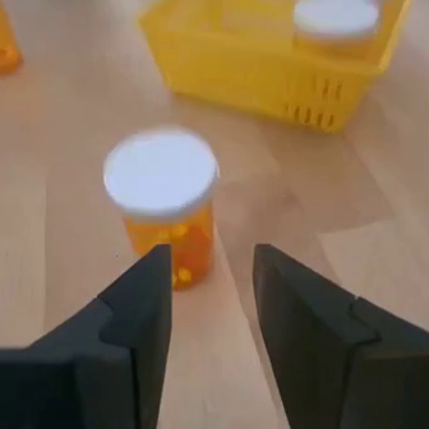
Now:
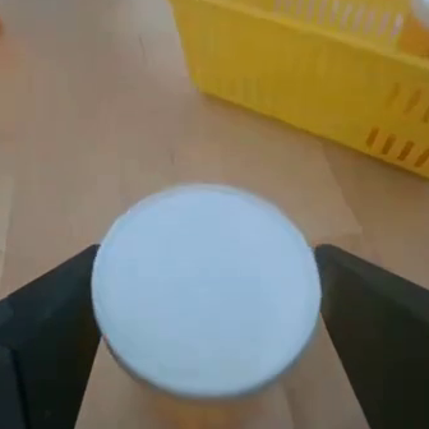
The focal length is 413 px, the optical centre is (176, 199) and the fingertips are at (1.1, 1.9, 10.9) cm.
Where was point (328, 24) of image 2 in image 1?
[254, 36]
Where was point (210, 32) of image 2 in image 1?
[172, 50]
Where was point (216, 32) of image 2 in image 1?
[176, 50]
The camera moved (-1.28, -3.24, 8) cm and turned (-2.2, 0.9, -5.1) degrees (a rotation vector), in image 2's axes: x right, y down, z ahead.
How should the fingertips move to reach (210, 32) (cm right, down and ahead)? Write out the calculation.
Match in image 1: (172, 50)
Lens distortion: small
Without the rotation = (172, 50) rotated by (2.2, -0.9, 5.1) degrees = (180, 32)
Parallax in x = 180 - 210 = -30 px
Pixels from centre = 180 - 176 = 4 px
Depth = (focal length × move right - pixels from centre × move ahead) / parallax = (413 × (-1.28) - 4 × 8) / (-30) = (-528.64 - 32) / (-30) = -560.64 / (-30) = 18.7 cm
Right of the camera = (x - centre x) × depth / focal length = (210 - 176) × 18.7 / 413 = 1.5 cm
Down from the camera = (y - centre y) × depth / focal length = (32 - 199) × 18.7 / 413 = -7.6 cm
Offset = (right, down, depth) - fingertips = (1.5, -7.6, 18.7) - (1.1, 1.9, 10.9) = (0.4, -9.5, 7.8) cm
Would closing now pinch that exact spot? no
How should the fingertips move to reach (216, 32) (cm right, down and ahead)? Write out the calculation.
Match in image 1: (176, 50)
Lens distortion: small
Without the rotation = (176, 50) rotated by (2.2, -0.9, 5.1) degrees = (184, 32)
Parallax in x = 184 - 216 = -32 px
Pixels from centre = 184 - 176 = 8 px
Depth = (focal length × move right - pixels from centre × move ahead) / parallax = (413 × (-1.28) - 8 × 8) / (-32) = (-528.64 - 64) / (-32) = -592.64 / (-32) = 18.5 cm
Right of the camera = (x - centre x) × depth / focal length = (216 - 176) × 18.5 / 413 = 1.8 cm
Down from the camera = (y - centre y) × depth / focal length = (32 - 199) × 18.5 / 413 = -7.5 cm
Offset = (right, down, depth) - fingertips = (1.8, -7.5, 18.5) - (1.1, 1.9, 10.9) = (0.7, -9.4, 7.6) cm
Would closing now pinch that exact spot? no
